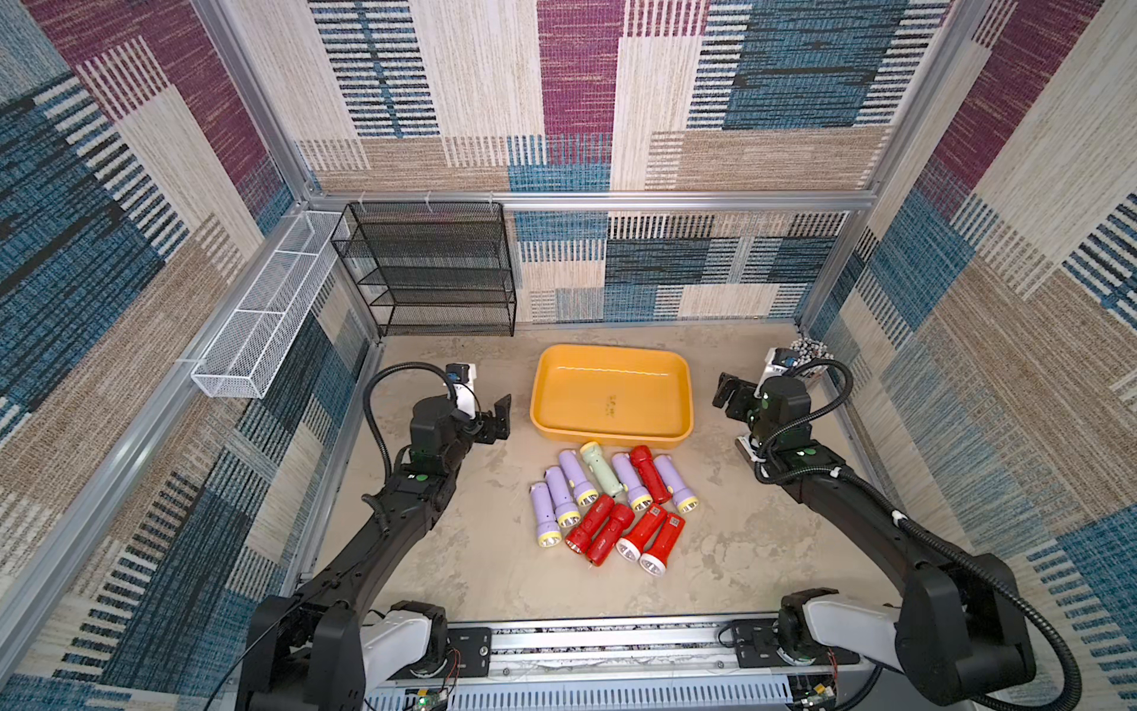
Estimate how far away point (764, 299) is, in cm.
121.8
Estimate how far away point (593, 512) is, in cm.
87.1
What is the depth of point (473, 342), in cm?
120.2
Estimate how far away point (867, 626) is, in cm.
53.1
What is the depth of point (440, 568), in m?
0.839
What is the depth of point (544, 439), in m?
0.985
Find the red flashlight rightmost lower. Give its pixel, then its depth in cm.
(653, 560), 79.8 cm
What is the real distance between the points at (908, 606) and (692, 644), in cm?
42.4
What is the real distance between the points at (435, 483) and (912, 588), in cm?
54.8
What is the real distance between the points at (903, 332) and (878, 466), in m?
0.302
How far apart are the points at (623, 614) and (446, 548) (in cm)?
35.1
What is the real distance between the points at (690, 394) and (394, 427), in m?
0.676
